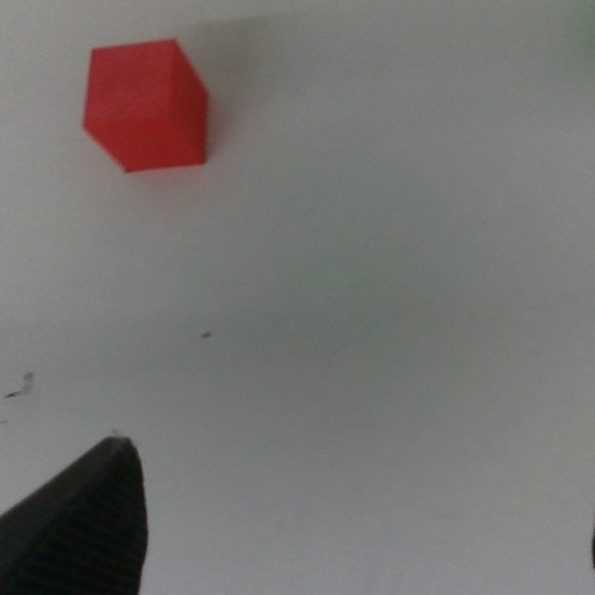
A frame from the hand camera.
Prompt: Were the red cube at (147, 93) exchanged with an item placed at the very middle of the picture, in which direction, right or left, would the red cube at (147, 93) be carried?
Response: right

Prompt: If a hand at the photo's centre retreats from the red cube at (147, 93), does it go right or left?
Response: right

